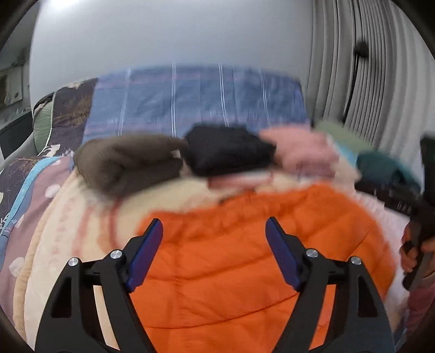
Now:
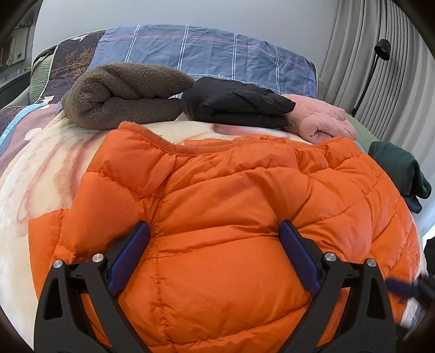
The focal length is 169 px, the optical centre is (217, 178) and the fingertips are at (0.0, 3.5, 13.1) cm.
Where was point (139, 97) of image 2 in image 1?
[144, 165]
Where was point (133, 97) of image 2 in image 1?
[140, 167]
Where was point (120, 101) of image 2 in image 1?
[131, 173]
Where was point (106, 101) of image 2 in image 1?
[120, 174]
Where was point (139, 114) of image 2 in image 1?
[147, 179]
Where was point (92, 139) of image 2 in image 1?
[116, 206]
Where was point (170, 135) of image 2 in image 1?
[176, 197]
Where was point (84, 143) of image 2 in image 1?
[111, 210]
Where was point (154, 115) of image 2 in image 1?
[159, 177]
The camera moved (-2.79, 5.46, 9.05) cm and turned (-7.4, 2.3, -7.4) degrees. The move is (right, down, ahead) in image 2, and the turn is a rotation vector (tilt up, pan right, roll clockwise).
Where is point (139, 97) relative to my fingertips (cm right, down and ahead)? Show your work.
Same point in image 1: (144, 165)
Lens distortion: too large to triangulate
Depth ≈ 26.3 cm
Right of the camera ≈ -14.4 cm
Down from the camera ≈ -14.9 cm
Offset = (right, down, depth) - fingertips = (-14.4, -14.9, 26.3) - (0.0, 3.5, 13.1) = (-14.4, -18.4, 13.2) cm
Between the fingers? no
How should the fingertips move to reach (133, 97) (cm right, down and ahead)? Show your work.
Same point in image 1: (140, 167)
Lens distortion: too large to triangulate
Depth ≈ 25.4 cm
Right of the camera ≈ -15.1 cm
Down from the camera ≈ -14.5 cm
Offset = (right, down, depth) - fingertips = (-15.1, -14.5, 25.4) - (0.0, 3.5, 13.1) = (-15.1, -18.0, 12.3) cm
Between the fingers? no
